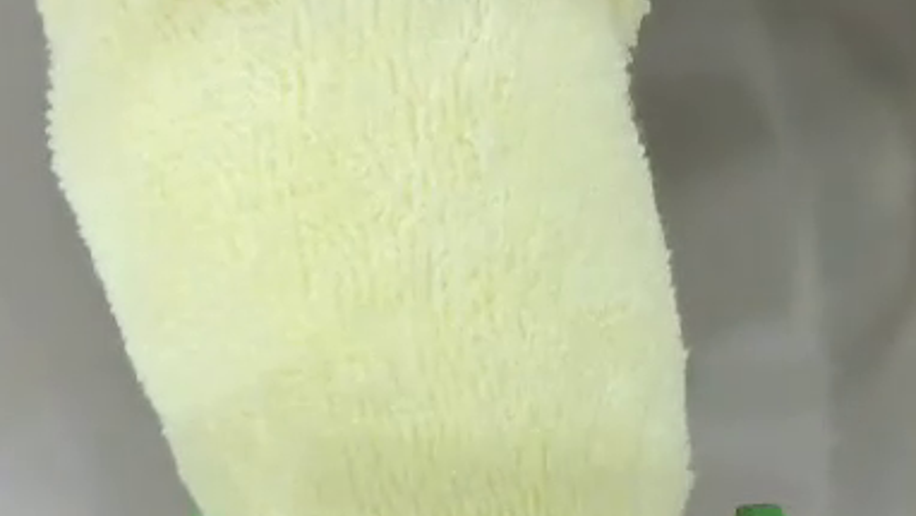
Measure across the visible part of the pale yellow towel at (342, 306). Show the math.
Actual span ≈ 6.7 cm
Endpoints: (121, 332), (669, 269)
Span in pixels = √((669 − 121)² + (332 − 269)²) = 552 px
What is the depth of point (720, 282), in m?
0.17
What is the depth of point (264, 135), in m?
0.09
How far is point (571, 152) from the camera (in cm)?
9.2
